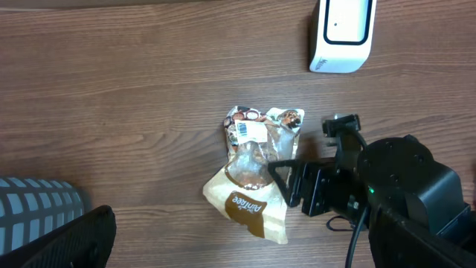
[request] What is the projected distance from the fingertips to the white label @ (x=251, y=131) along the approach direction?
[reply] 28cm.
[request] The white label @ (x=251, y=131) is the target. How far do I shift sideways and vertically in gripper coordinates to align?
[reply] 2cm right, then 9cm down.
